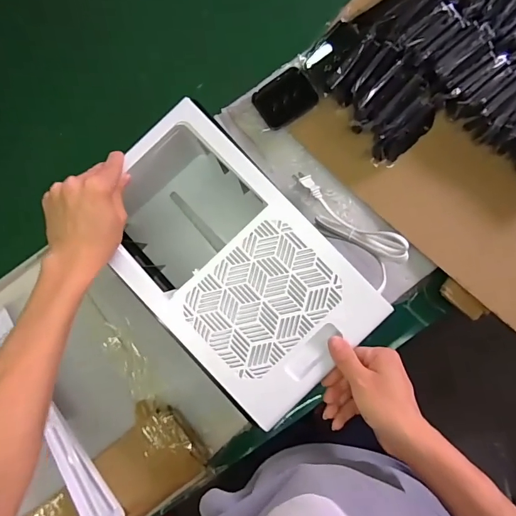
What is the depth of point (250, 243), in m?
0.471
